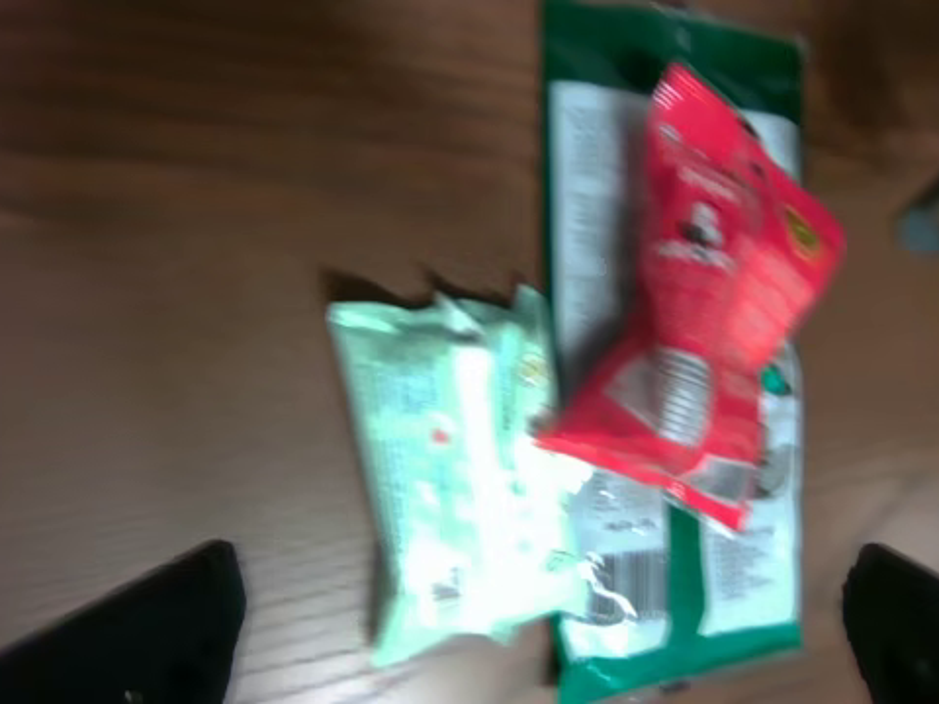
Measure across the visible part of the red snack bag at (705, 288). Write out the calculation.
Actual span ≈ 14.6 cm
Edges: (636, 477), (758, 143)
Apparent span = √((758 - 636)² + (477 - 143)²) = 356 px
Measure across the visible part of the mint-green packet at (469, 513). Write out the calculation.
Actual span ≈ 12.9 cm
Edges: (441, 296), (486, 635)
Apparent span = √((486 - 441)² + (635 - 296)²) = 342 px
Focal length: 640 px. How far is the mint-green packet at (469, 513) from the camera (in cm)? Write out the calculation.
Distance = focal length × actual span / apparent span = 640 × 12.9 / 342 = 24.1 cm
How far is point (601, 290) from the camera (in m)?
0.265
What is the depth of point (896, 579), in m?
0.081
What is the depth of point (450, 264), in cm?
25.0
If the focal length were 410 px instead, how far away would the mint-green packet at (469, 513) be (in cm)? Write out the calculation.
Distance = focal length × actual span / apparent span = 410 × 12.9 / 342 = 15.5 cm
